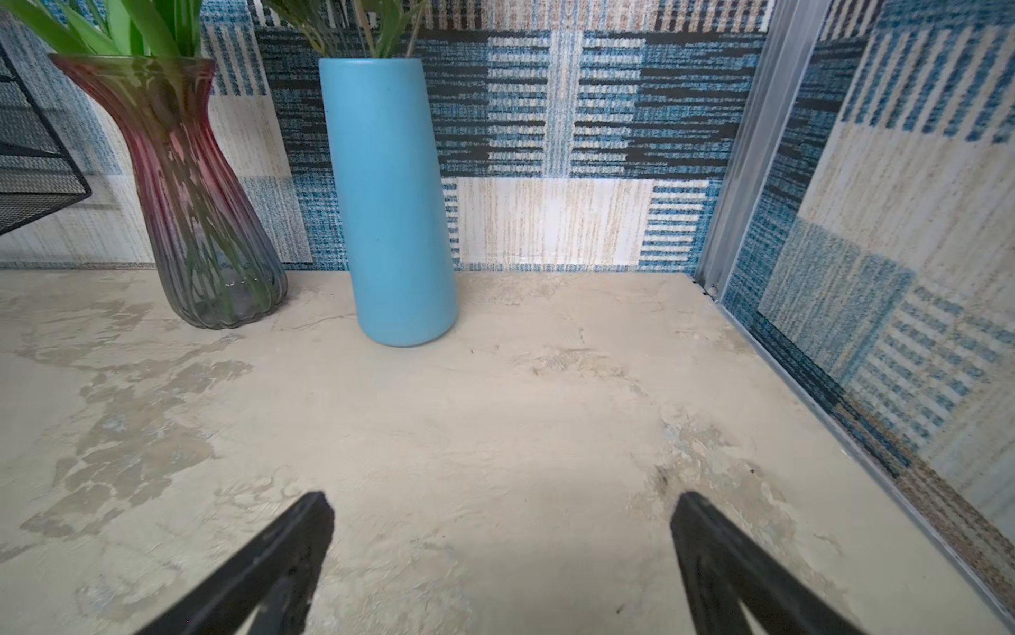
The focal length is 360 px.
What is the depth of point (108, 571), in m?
0.190
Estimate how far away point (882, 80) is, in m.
0.292
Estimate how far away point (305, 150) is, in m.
0.445
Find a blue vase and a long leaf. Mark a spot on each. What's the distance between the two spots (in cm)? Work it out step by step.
Blue vase: at (386, 166), depth ≈ 27.3 cm
Long leaf: at (160, 43), depth ≈ 26.7 cm
Gap across the image ≈ 18.8 cm
Depth gap = 27.3 - 26.7 = 0.6 cm
Distance = √(gap across the image² + depth gap²) = √(18.8² + 0.6²) = 18.8 cm
